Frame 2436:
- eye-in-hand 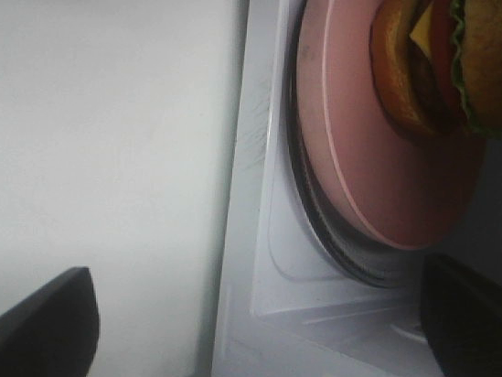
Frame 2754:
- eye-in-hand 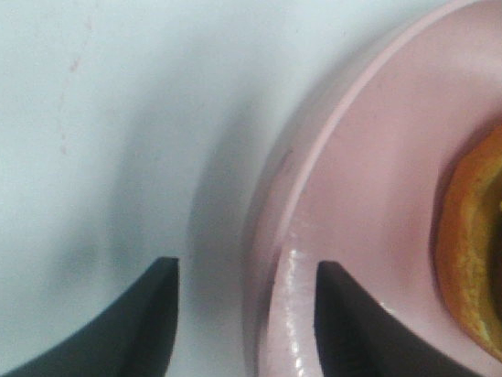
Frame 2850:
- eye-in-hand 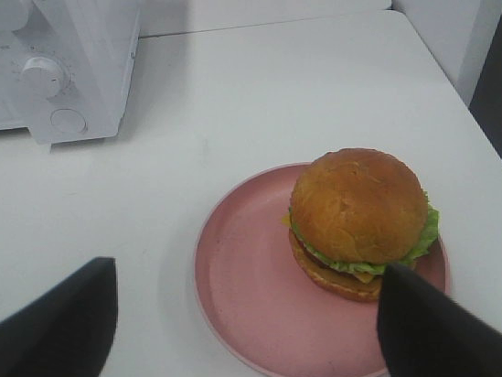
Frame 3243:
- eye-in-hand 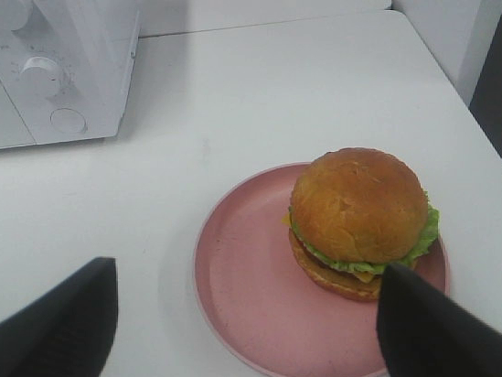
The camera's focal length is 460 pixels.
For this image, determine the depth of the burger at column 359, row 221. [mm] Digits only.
315

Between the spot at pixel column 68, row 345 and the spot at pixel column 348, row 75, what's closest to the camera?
spot at pixel column 68, row 345

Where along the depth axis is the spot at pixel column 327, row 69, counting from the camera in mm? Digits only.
600

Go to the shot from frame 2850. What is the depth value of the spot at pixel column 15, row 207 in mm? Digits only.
484

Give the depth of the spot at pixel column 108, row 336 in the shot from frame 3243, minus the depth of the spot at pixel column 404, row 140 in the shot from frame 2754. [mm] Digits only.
-54

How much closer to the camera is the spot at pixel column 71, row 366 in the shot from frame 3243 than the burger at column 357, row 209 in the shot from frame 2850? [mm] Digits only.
230

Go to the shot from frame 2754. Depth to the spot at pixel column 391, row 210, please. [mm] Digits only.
166

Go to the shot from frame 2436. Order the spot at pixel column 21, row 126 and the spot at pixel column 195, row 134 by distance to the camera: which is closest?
spot at pixel column 21, row 126

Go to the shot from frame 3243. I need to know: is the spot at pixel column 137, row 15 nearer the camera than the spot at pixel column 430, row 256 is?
No.

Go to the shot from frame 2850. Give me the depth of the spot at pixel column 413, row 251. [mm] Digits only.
337

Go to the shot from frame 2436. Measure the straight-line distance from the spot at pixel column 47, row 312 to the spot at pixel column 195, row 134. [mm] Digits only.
192

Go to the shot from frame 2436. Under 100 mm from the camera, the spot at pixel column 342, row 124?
No.

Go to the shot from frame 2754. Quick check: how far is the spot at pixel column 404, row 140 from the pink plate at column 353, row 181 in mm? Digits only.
26

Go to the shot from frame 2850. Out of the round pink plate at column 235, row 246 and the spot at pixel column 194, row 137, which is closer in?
round pink plate at column 235, row 246

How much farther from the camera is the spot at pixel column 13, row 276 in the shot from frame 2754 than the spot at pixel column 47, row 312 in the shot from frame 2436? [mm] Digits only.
21

